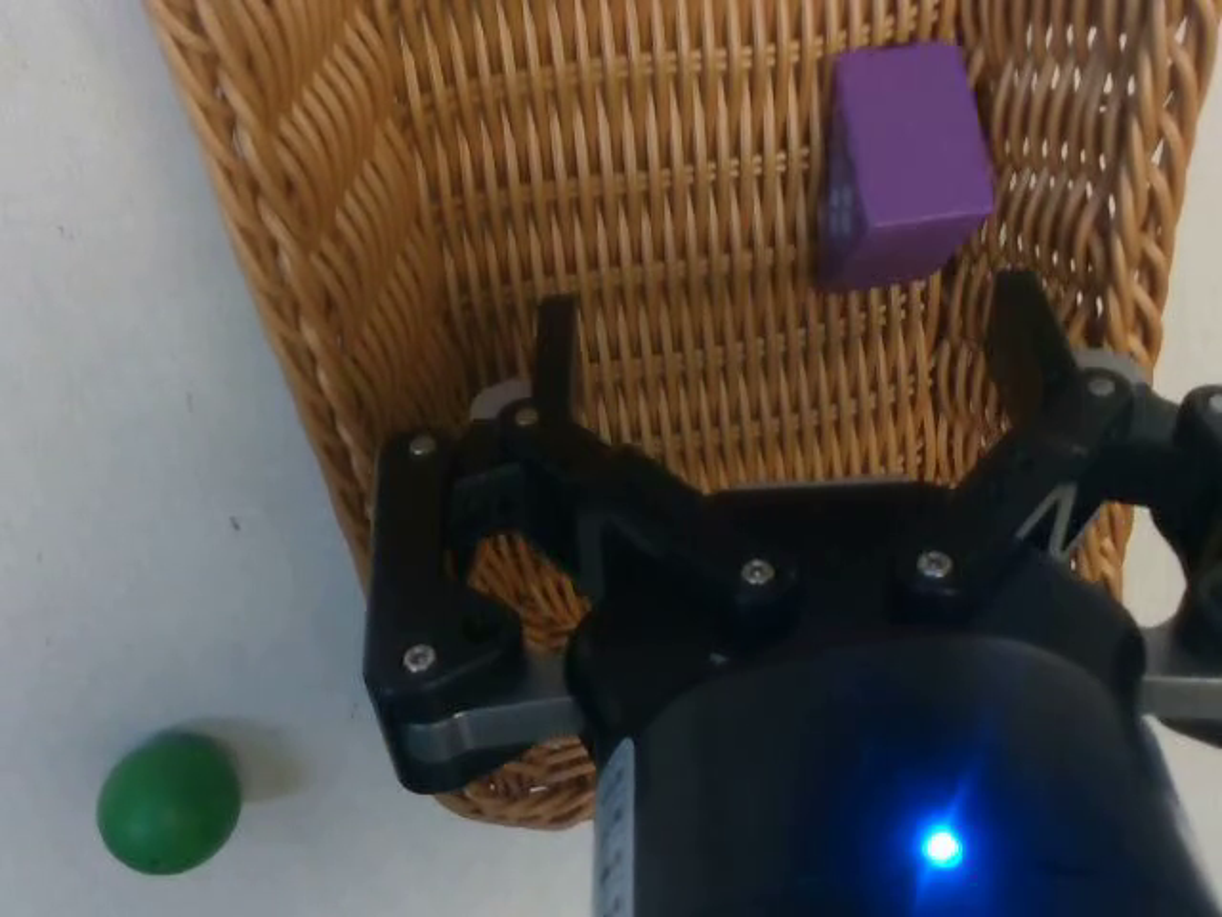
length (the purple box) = 2.2 inches
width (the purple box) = 1.4 inches
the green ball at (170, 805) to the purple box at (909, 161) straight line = 11.4 inches
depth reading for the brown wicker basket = 10.3 inches
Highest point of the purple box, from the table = 1.6 inches
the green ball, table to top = 1.5 inches
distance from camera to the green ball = 14.5 inches
